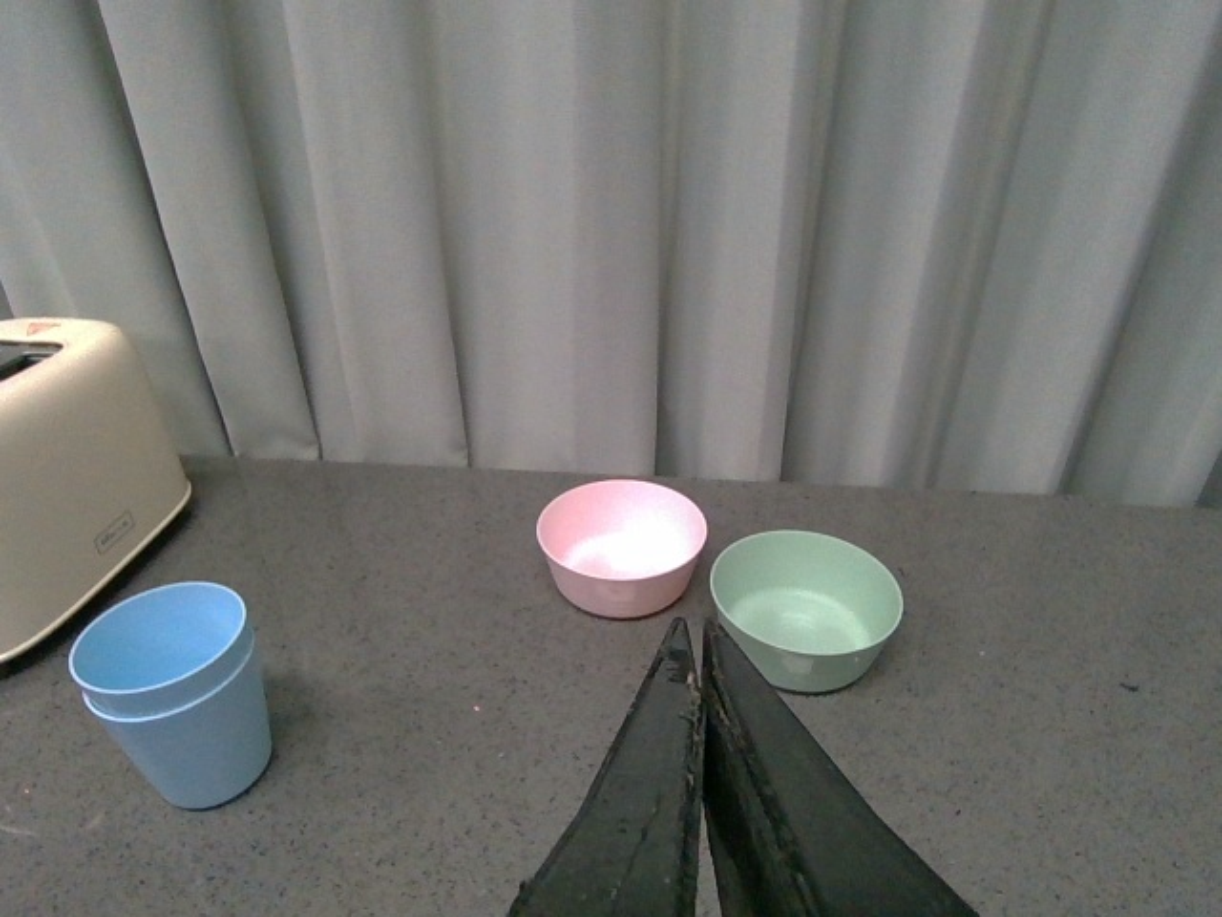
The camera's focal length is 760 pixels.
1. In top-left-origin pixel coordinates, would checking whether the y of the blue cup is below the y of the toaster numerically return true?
no
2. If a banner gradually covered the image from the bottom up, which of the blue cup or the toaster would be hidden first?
the blue cup
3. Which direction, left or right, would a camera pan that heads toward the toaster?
left
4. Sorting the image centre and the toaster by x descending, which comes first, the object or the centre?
the centre
